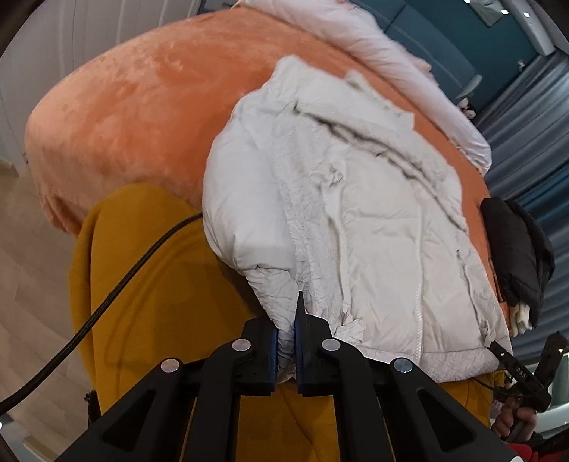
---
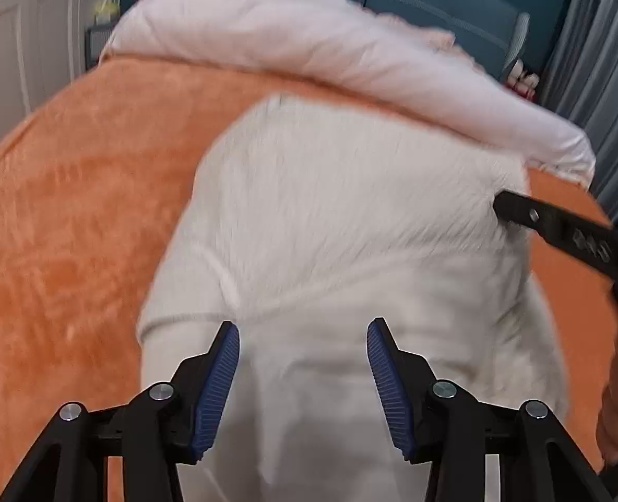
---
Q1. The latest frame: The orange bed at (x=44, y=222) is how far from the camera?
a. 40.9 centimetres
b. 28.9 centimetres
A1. b. 28.9 centimetres

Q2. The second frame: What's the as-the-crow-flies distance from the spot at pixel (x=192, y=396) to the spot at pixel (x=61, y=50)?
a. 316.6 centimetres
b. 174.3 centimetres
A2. b. 174.3 centimetres

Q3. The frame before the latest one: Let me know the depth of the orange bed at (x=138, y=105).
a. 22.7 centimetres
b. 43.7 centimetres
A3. a. 22.7 centimetres

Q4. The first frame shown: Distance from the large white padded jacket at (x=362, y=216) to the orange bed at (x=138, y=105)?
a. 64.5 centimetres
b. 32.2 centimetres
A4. b. 32.2 centimetres

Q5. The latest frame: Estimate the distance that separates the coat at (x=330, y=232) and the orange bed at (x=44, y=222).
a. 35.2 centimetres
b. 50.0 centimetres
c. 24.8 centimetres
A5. a. 35.2 centimetres

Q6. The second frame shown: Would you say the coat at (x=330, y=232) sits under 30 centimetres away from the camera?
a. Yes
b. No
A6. a. Yes

